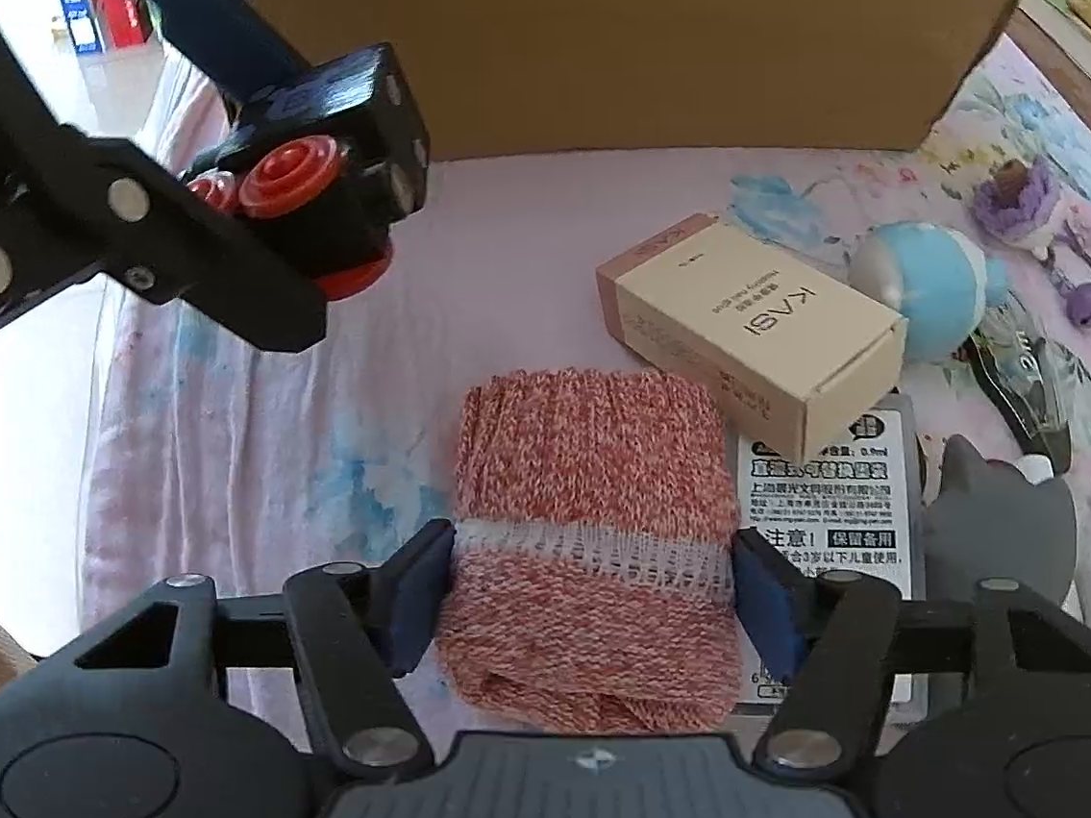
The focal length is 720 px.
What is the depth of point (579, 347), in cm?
21.0
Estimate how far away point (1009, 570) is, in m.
0.151
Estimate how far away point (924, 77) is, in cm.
25.5
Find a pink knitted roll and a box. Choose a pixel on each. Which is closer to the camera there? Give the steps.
Pink knitted roll: at (589, 602), depth ≈ 12.8 cm
Box: at (792, 354), depth ≈ 15.8 cm
Depths: 12.8 < 15.8
Closer: pink knitted roll
